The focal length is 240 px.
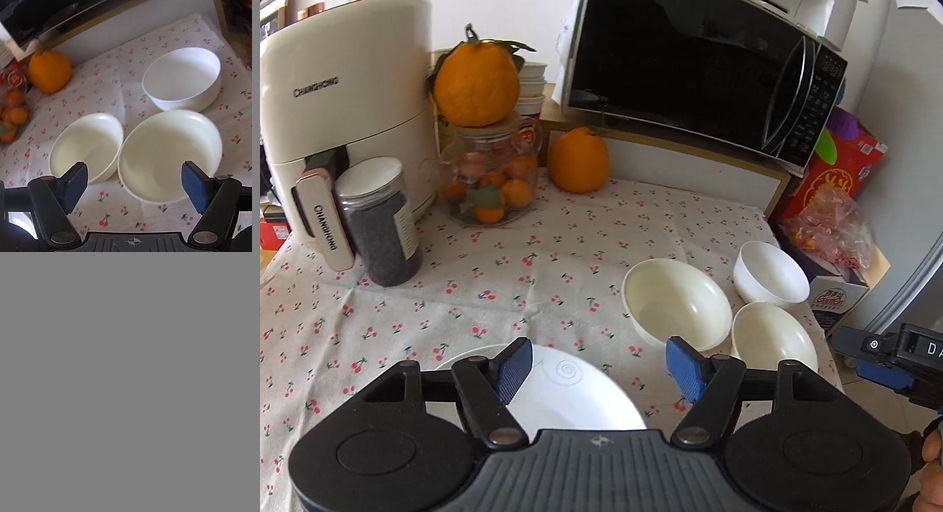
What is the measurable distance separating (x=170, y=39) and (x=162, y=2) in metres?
0.101

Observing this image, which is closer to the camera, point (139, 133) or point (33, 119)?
point (139, 133)

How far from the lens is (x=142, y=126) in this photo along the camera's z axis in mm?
295

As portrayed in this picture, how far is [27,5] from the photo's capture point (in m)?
0.423

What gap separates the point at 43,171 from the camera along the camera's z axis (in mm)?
384

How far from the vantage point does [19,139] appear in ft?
1.536

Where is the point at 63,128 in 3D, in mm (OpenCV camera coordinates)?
(-115, 5, 436)

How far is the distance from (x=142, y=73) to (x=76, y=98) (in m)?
0.140

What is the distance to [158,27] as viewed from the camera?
1.692 ft

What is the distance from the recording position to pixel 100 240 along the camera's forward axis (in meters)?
0.058

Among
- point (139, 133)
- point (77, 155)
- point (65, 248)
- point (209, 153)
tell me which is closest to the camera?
point (65, 248)

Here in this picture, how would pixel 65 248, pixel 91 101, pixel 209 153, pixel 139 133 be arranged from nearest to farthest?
pixel 65 248 < pixel 209 153 < pixel 139 133 < pixel 91 101

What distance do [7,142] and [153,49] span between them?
1.209ft

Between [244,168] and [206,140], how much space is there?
5.5cm

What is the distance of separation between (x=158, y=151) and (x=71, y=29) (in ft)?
1.256

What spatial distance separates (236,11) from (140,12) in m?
0.397

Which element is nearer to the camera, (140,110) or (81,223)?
(81,223)

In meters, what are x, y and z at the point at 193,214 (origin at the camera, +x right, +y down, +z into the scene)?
(0.071, 0.097, 0.243)

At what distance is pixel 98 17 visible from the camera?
0.507m

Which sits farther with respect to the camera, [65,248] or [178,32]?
[178,32]

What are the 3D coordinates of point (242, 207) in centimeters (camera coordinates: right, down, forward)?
(4.2, 3.0, 7.8)

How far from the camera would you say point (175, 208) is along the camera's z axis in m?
0.257

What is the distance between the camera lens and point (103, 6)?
1.707 feet
